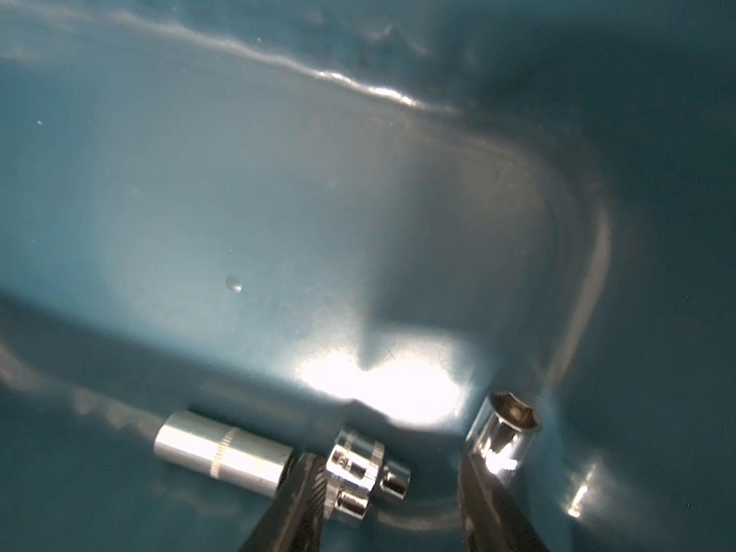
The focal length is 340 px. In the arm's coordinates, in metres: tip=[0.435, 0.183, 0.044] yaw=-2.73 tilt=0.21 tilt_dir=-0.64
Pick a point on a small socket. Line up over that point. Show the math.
Small socket: at (361, 472)
Spot straight below the gripper: (407, 417)
Error right in the image ≈ -0.015 m
Error up in the image ≈ -0.013 m
Image right, in the arm's axes = (cos(yaw), sin(yaw)) = (cos(-2.73), sin(-2.73)) = (-0.916, -0.400)
Image up, in the arm's axes = (-sin(yaw), cos(yaw)) = (0.400, -0.916)
Move = error right · image right + error up · image up = -0.015 · (-0.916, -0.400) + (-0.013) · (0.400, -0.916) = (0.009, 0.018) m
New position = tip + move = (0.435, 0.183) + (0.009, 0.018) = (0.444, 0.201) m
Distance to move = √(0.009² + 0.018²) = 0.02012 m
Lined up before the move (within 0.02 m)? 0.02012 ≥ 0.02, so no
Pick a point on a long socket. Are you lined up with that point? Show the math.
Long socket: at (223, 459)
Spot straight below the gripper: (407, 417)
Error right in the image ≈ -0.065 m
Error up in the image ≈ -0.014 m
Image right, in the arm's axes = (cos(yaw), sin(yaw)) = (cos(-2.73), sin(-2.73)) = (-0.916, -0.400)
Image up, in the arm's axes = (-sin(yaw), cos(yaw)) = (0.400, -0.916)
Move = error right · image right + error up · image up = -0.065 · (-0.916, -0.400) + (-0.014) · (0.400, -0.916) = (0.054, 0.039) m
New position = tip + move = (0.435, 0.183) + (0.054, 0.039) = (0.489, 0.222) m
Distance to move = √(0.054² + 0.039²) = 0.067 m
Lined up (within 0.02 m)? 0.067 ≥ 0.02, so no
